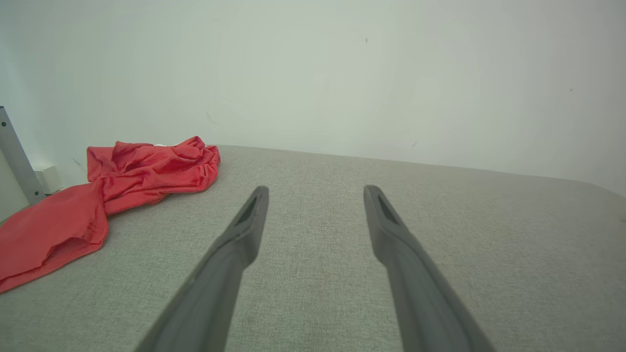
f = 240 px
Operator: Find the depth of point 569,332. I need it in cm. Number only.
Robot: 20.4
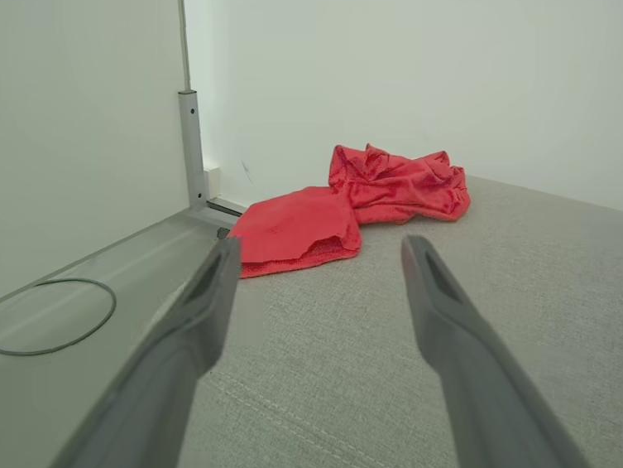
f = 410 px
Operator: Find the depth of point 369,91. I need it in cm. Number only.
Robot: 82.4
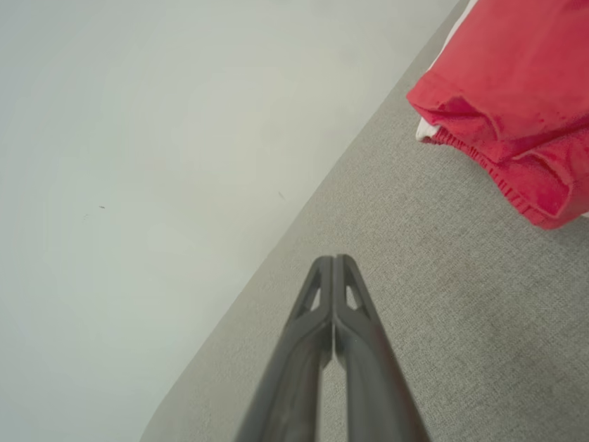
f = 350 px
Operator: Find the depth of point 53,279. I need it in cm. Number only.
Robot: 70.5
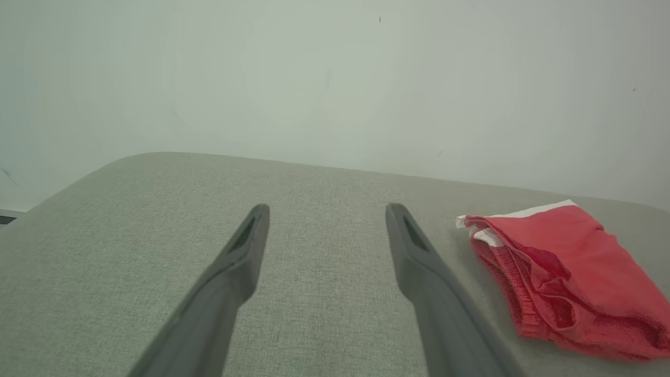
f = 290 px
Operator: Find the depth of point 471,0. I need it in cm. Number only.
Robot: 55.4
